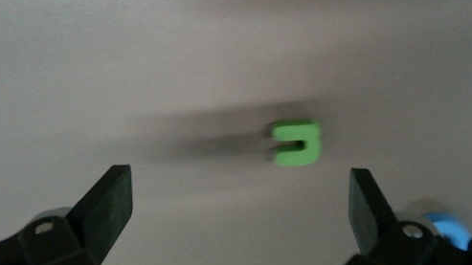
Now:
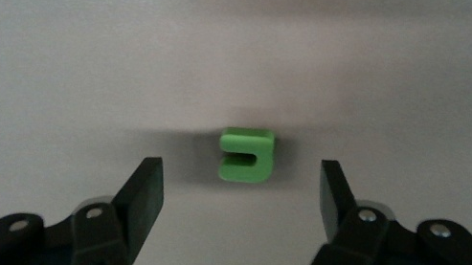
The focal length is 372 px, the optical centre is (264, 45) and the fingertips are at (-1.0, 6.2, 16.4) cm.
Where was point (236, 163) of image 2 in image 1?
[287, 150]
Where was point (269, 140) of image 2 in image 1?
[315, 126]
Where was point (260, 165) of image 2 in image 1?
[310, 149]
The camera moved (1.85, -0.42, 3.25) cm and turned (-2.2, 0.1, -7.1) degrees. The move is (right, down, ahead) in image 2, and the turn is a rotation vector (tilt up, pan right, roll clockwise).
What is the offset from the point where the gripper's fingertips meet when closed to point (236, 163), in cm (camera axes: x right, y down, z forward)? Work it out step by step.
Match in image 1: (287, 150)
Lens distortion: small
Corrected for the turn = (287, 150) rotated by (2.2, -0.1, 7.1) degrees = (274, 137)
Shift in x = 274 − 236 = 38 px
Pixels from centre = 274 − 264 = 10 px
Depth = (focal length × move right − pixels from centre × move ahead) / shift = (372 × 1.85 − 10 × 3.25) / 38 = (688.2 − 32.5) / 38 = 655.7 / 38 = 17.3 cm
Right of the camera = (x − centre x) × depth / focal length = (236 − 264) × 17.3 / 372 = -1.3 cm
Down from the camera = (y − centre y) × depth / focal length = (163 − 45) × 17.3 / 372 = 5.5 cm
From the fingertips = (right, down, depth) − fingertips = (-1.3, 5.5, 17.3) − (-1.0, 6.2, 16.4) = (-0.3, -0.7, 0.9) cm
Between the fingers? maybe
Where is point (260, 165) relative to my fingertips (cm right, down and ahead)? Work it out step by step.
Match in image 1: (310, 149)
Lens distortion: small
Corrected for the turn = (310, 149) rotated by (2.2, -0.1, 7.1) degrees = (297, 139)
Shift in x = 297 − 260 = 37 px
Pixels from centre = 297 − 264 = 33 px
Depth = (focal length × move right − pixels from centre × move ahead) / shift = (372 × 1.85 − 33 × 3.25) / 37 = (688.2 − 107.25) / 37 = 580.95 / 37 = 15.7 cm
Right of the camera = (x − centre x) × depth / focal length = (260 − 264) × 15.7 / 372 = -0.2 cm
Down from the camera = (y − centre y) × depth / focal length = (165 − 45) × 15.7 / 372 = 5.1 cm
From the fingertips = (right, down, depth) − fingertips = (-0.2, 5.1, 15.7) − (-1.0, 6.2, 16.4) = (0.8, -1.1, -0.7) cm
Between the fingers? maybe
